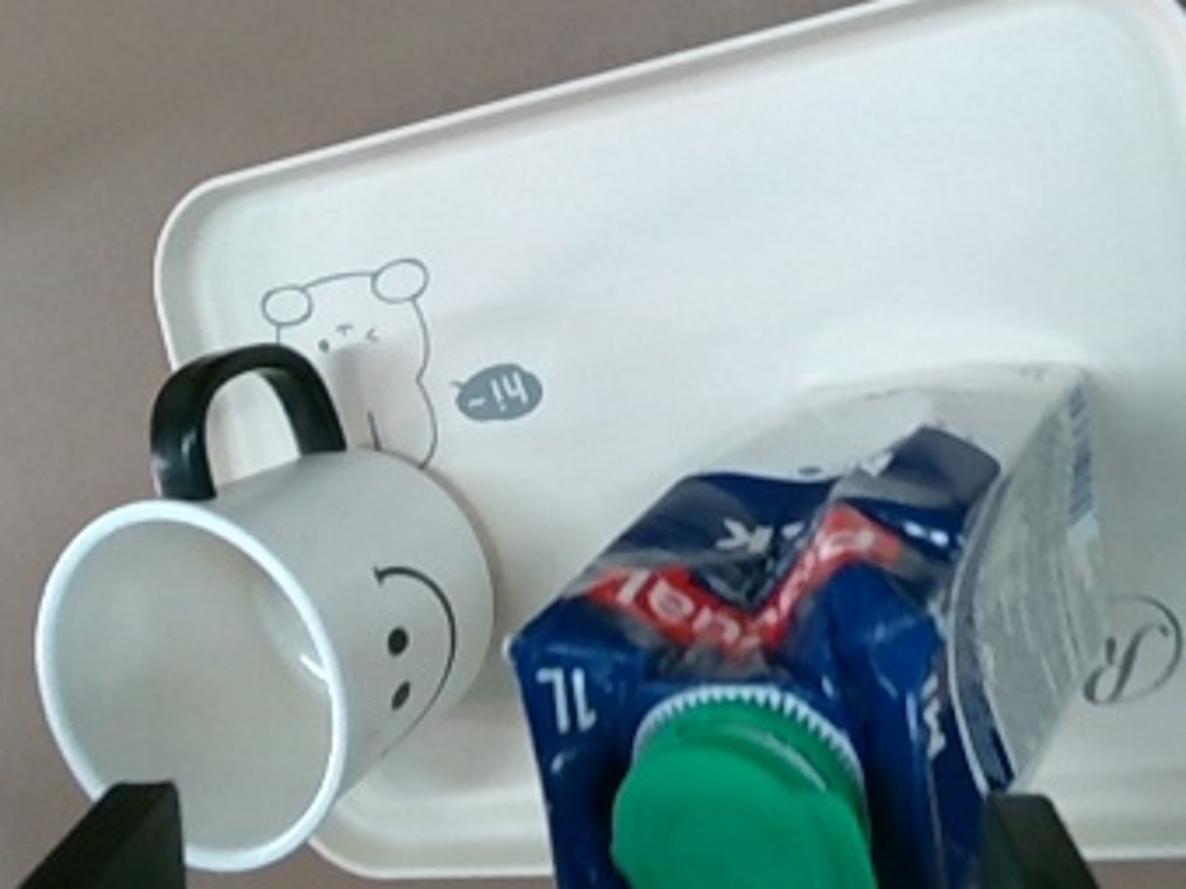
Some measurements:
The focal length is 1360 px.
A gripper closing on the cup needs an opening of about 117mm.
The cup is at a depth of 416mm.
